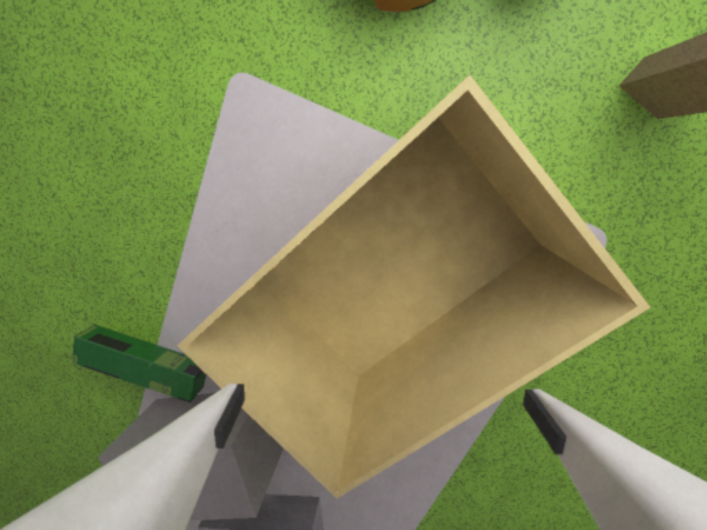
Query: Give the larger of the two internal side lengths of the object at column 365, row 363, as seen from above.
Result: 158 mm
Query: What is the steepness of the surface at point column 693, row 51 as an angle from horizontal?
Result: 90 deg
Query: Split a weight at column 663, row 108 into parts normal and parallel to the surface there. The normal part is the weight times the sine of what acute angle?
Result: 0 deg
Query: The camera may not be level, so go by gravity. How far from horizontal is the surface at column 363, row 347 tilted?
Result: 0 deg
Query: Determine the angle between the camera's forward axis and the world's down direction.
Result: 18 deg
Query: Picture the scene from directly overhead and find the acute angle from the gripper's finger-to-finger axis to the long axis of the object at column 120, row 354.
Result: 16 deg
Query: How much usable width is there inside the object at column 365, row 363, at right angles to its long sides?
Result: 103 mm
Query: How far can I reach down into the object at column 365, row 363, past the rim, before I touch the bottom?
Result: 100 mm
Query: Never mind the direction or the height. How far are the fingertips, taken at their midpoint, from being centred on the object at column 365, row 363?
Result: 2 mm
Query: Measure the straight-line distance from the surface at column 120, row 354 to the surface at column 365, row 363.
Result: 184 mm
